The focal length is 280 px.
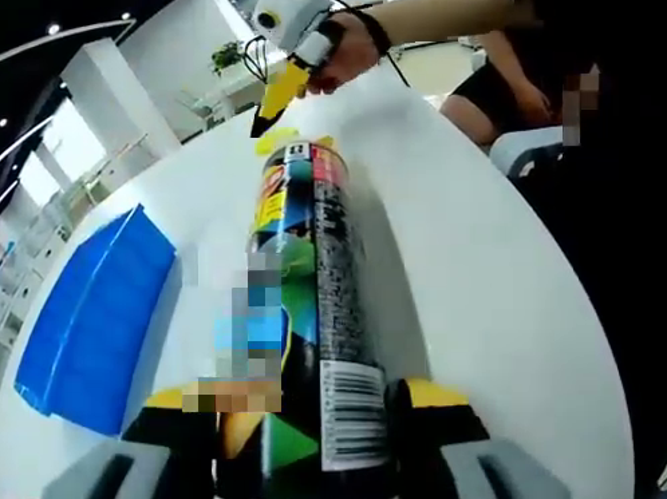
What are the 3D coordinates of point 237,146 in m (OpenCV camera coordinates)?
(-0.168, -0.185, 0.459)

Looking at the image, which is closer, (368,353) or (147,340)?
(368,353)

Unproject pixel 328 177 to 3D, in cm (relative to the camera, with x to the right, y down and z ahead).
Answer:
(-0.2, -4.1, 15.8)

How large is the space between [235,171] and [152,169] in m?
0.536

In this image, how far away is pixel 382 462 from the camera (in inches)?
2.57

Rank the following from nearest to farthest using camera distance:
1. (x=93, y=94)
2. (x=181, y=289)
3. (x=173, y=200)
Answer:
(x=181, y=289) → (x=173, y=200) → (x=93, y=94)

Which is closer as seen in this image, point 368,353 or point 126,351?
point 368,353

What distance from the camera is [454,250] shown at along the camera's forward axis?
166 millimetres

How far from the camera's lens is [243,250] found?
9.56 inches

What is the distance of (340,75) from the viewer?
28.8 cm

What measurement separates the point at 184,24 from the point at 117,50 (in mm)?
1170

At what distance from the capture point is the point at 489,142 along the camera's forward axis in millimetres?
633

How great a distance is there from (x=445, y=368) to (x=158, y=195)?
1.826 ft

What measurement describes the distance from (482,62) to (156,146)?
4.230m

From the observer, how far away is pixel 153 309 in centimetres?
23.2

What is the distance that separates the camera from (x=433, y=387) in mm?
95

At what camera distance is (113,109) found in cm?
278.3

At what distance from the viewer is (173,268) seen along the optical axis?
26.9cm

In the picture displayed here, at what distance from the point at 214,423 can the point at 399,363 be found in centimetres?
9.3

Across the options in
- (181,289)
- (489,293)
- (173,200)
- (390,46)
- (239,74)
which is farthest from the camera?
(239,74)

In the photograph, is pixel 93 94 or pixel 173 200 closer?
pixel 173 200

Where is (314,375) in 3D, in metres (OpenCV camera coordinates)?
(-0.005, 0.037, 0.077)

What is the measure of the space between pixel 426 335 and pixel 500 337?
0.132 feet
